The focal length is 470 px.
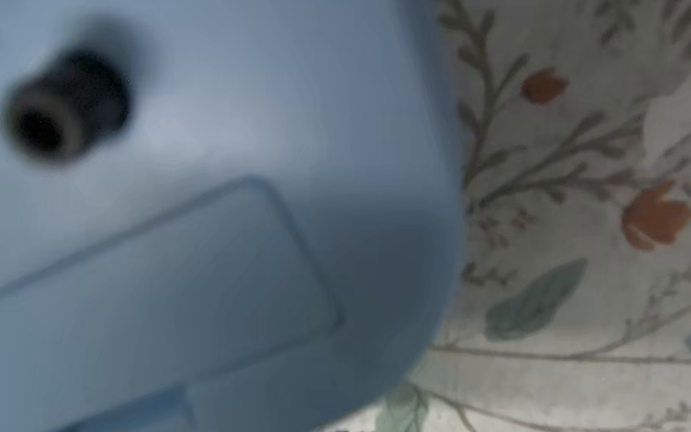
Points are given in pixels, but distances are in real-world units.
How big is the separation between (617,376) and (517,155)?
5.8cm

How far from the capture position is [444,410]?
0.111m

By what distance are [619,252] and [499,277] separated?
0.023 meters

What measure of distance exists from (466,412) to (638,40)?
3.19 inches

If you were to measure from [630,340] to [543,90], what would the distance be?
0.057 metres

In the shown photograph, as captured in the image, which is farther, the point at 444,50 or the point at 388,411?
the point at 388,411

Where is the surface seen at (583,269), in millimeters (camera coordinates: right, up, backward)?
(46, -9, -90)

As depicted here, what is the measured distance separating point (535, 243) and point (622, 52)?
34mm

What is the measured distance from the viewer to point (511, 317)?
0.097m

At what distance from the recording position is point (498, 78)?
73 millimetres

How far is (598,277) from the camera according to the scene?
91mm

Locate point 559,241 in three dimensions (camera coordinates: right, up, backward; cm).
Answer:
(4.0, -0.4, -8.8)

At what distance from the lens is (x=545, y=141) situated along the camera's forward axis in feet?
0.256

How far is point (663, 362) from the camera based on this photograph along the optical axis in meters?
0.101

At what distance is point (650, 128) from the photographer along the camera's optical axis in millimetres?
76

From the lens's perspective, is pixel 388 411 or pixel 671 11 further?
pixel 388 411

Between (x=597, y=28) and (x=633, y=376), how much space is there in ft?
0.239

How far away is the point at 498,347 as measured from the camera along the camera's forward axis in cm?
10.1

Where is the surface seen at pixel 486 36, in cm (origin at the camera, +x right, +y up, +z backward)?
(2.1, 2.6, -7.0)

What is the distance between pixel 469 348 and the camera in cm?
10.1
